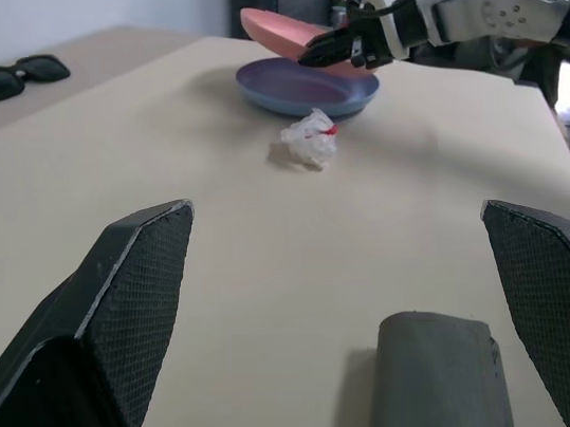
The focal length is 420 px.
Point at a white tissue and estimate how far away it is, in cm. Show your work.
Position in the image: (310, 137)
Endpoints: (294, 157), (333, 125)
Apparent size = √((333 - 294)² + (157 - 125)²) = 50 px
True size ≈ 4.9 cm
Depth = focal length · true size / apparent size = 420 · 4.9 / 50 = 41.2 cm
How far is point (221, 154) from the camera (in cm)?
40.9
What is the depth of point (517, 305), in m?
0.09
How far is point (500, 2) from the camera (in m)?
0.35
